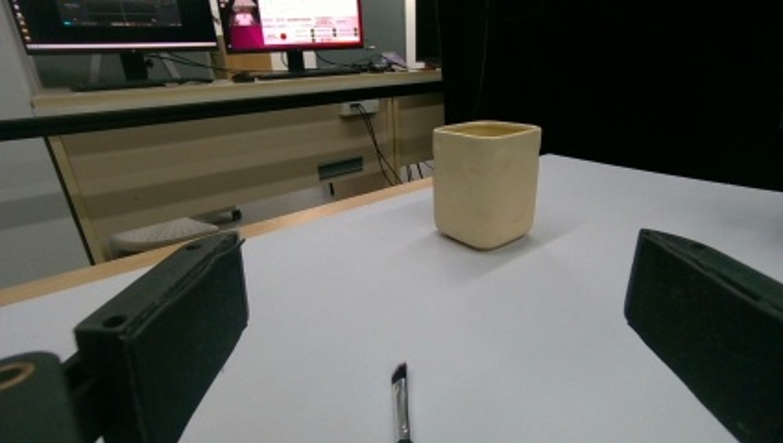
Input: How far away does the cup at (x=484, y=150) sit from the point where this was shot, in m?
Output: 0.342 m
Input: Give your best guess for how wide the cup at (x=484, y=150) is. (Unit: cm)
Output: 9.6 cm
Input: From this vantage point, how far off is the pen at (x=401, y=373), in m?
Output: 0.232 m
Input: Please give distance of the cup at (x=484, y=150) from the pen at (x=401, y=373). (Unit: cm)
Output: 19.9 cm
